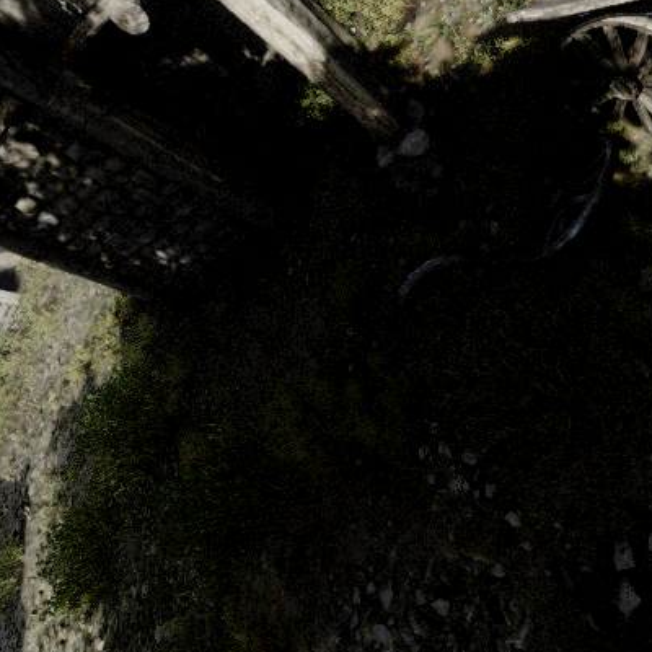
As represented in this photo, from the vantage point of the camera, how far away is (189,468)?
7174mm

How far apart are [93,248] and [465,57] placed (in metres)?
5.49

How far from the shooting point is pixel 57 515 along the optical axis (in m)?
10.3

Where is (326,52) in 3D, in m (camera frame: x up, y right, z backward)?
(2.08, 0.03, -3.77)

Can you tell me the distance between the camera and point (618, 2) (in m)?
2.73

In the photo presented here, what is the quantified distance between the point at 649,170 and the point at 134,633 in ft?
25.6

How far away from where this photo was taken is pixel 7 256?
17.5m

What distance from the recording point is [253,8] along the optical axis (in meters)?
3.48

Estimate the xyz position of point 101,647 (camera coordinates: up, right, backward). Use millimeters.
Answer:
(-4112, -2816, -7715)

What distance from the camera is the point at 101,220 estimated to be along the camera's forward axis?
7.15 meters

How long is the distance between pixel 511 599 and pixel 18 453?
12065 millimetres

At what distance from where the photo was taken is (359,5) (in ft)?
22.3

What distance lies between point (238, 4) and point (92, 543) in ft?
25.1

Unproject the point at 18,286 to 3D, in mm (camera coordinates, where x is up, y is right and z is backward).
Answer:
(1363, -9051, -16927)

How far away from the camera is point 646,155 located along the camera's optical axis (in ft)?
11.9

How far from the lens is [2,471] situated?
12.8 meters
